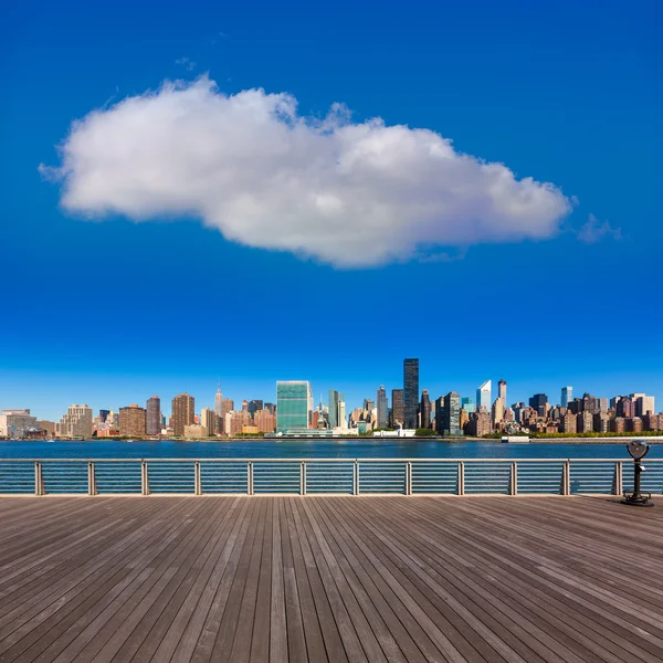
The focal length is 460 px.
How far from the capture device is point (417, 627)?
3.46 meters

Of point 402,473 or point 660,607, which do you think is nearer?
point 660,607

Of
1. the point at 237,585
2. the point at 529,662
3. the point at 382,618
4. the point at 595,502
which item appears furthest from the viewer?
the point at 595,502

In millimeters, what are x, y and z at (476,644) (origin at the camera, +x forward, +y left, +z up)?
(3195, -1020, -2199)

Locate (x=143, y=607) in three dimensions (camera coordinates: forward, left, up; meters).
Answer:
(3.86, 1.60, -2.34)

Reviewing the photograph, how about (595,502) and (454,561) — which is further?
(595,502)

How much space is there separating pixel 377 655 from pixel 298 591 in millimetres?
1349

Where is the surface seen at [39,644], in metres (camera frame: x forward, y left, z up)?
(3.22, 2.07, -2.21)

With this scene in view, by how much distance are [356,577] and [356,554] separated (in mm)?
868

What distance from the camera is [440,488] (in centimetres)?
3070

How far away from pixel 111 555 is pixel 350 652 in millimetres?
3675

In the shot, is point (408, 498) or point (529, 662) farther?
point (408, 498)

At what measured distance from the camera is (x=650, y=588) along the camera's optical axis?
4.39 meters

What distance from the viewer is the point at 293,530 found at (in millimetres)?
6625

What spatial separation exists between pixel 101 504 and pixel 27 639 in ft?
20.5

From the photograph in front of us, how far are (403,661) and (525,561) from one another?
2.90m

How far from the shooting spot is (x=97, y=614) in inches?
146

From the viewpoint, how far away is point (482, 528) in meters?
6.90

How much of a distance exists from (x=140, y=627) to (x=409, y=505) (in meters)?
6.29

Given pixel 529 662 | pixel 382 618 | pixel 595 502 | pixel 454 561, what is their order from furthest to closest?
pixel 595 502 > pixel 454 561 > pixel 382 618 > pixel 529 662

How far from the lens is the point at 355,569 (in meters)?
4.85

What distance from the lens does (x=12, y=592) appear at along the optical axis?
4.25 metres

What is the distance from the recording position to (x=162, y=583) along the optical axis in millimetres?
4418
